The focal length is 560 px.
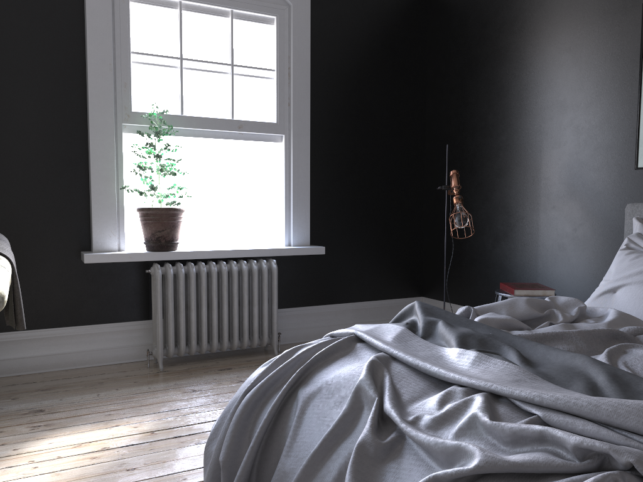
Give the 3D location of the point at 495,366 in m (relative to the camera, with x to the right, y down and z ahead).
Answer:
(0.59, 0.38, 1.87)

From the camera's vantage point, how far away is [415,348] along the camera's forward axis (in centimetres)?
222

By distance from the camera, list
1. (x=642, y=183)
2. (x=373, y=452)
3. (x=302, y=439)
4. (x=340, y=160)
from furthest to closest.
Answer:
(x=340, y=160) → (x=642, y=183) → (x=302, y=439) → (x=373, y=452)

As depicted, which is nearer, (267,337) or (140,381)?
(140,381)

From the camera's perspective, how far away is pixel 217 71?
4636mm

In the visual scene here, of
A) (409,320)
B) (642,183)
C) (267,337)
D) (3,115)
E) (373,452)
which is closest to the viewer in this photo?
(373,452)

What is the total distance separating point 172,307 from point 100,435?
1.38 metres

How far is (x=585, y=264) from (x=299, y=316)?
2477 mm

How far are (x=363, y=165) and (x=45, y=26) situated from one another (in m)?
2.91

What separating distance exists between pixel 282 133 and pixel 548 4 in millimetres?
2361

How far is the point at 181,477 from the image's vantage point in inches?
102

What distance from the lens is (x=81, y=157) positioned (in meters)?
4.28

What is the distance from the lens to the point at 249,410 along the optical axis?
2.25m

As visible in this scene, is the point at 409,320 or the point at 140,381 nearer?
the point at 409,320

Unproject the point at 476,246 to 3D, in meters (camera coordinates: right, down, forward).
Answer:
(1.43, -0.05, 5.14)

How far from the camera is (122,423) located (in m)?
3.24

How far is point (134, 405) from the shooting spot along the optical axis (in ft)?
11.6

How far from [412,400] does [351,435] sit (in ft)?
0.76

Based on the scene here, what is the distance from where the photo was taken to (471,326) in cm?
237

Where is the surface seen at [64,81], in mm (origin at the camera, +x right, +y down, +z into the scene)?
(-1934, -1289, 4197)

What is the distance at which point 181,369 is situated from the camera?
4.34 meters

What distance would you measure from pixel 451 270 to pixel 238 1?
3119 millimetres

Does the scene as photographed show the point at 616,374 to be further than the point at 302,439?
No
